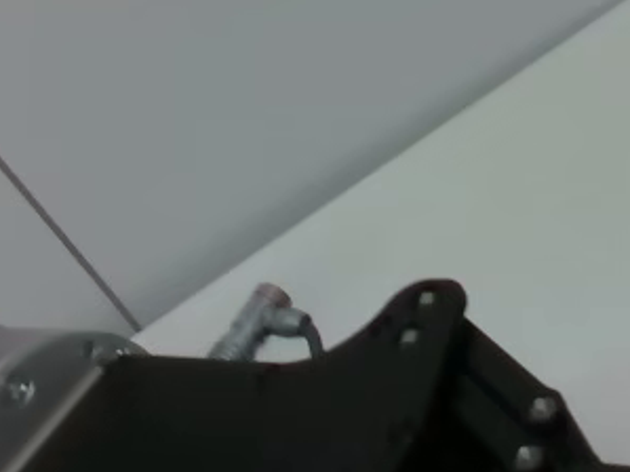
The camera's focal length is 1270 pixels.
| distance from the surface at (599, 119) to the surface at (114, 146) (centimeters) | 25.4 |
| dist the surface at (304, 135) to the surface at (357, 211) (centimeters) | 5.5 |
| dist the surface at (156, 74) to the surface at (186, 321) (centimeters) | 13.4 |
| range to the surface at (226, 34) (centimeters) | 67.2 |
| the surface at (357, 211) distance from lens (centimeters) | 69.7 |
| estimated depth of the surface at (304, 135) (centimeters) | 71.5 |
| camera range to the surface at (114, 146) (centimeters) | 68.0 |
